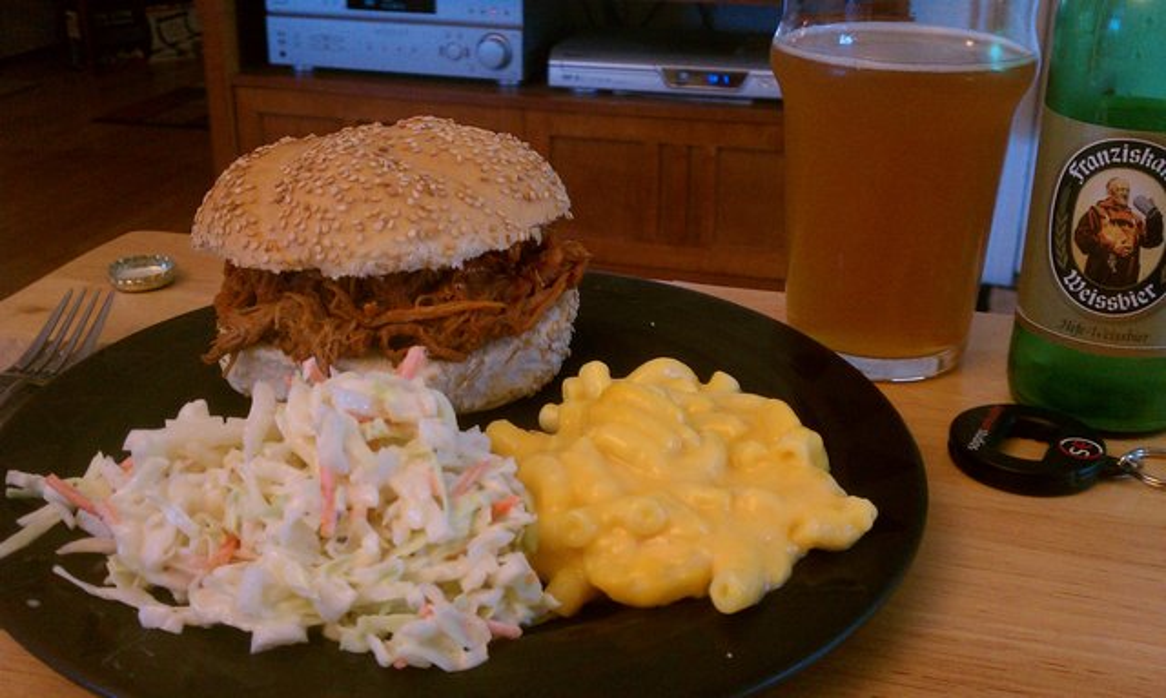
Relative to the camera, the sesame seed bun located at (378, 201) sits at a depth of 20.6 in.
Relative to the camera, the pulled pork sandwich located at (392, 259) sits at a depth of 20.3 in.
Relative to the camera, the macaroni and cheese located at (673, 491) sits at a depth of 17.5 in.
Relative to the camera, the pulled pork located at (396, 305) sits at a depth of 20.8 in.
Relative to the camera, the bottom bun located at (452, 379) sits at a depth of 20.7 in.
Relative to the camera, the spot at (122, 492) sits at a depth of 17.0 in.
